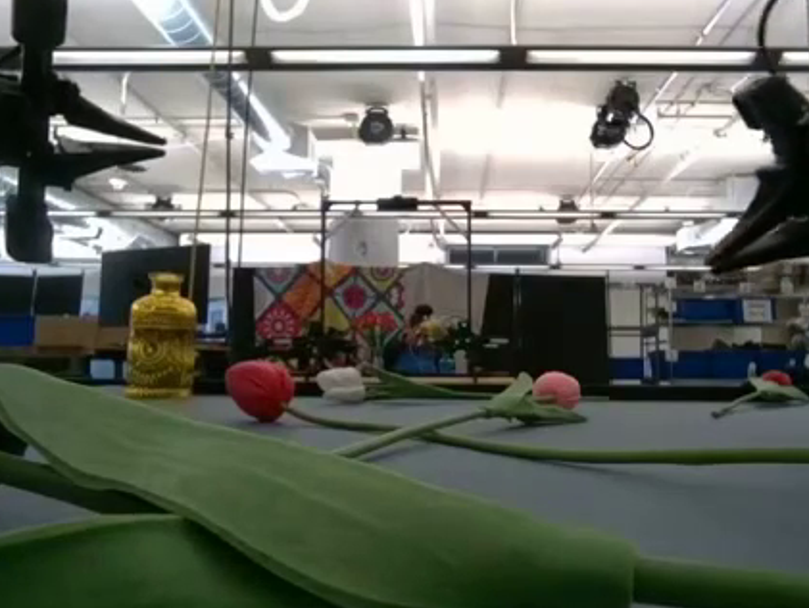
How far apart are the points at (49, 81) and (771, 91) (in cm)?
47.3
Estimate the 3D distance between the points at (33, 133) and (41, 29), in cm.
7.0
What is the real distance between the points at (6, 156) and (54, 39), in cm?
8.3
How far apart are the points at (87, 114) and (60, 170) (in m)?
0.045
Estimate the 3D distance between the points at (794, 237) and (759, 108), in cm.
9.1
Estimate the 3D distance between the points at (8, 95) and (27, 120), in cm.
3.3
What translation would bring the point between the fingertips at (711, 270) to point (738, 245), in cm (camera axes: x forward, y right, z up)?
-1.9, 1.0, 1.6
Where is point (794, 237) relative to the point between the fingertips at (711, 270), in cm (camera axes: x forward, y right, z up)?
-2.4, 4.5, 2.1
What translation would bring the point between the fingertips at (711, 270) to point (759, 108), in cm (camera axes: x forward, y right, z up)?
-5.3, 0.7, 9.8
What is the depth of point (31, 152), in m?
0.428
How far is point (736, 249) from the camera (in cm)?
42.7
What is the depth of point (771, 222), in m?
0.412
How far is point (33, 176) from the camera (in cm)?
43.1
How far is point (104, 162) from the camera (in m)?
0.455
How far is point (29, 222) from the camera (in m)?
0.436
